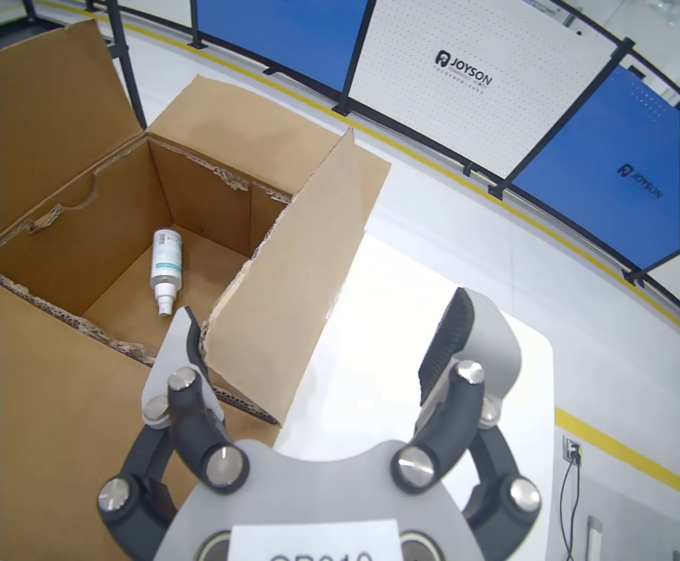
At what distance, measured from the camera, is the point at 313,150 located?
0.353 m

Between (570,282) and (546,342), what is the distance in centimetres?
176.4

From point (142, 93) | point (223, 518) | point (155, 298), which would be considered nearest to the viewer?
point (223, 518)

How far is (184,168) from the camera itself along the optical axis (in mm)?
337

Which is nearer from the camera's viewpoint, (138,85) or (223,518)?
(223,518)

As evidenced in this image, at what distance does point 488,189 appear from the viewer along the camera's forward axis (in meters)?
2.097

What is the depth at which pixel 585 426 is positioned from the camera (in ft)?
3.928

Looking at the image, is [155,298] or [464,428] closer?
[464,428]

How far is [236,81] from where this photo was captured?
1.989 metres

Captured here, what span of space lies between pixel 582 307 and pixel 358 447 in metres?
2.115

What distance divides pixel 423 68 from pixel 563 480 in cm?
252.9

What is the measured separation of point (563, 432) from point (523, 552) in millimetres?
1218

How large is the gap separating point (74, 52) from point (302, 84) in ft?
8.370

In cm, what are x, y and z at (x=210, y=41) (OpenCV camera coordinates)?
(-109.6, -216.6, 211.1)

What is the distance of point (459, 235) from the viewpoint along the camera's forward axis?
66.14 inches

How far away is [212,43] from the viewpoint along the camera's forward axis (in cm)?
216.5

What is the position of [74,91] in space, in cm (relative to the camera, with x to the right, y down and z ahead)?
(-25.3, -19.0, 22.3)

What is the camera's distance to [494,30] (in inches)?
56.47

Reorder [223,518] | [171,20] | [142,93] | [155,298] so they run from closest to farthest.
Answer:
[223,518]
[155,298]
[142,93]
[171,20]

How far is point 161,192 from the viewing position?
380 mm

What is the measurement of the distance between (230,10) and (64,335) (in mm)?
2889

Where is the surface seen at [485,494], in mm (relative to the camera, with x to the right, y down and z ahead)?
(42, 58, 68)

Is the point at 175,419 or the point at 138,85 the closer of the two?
the point at 175,419
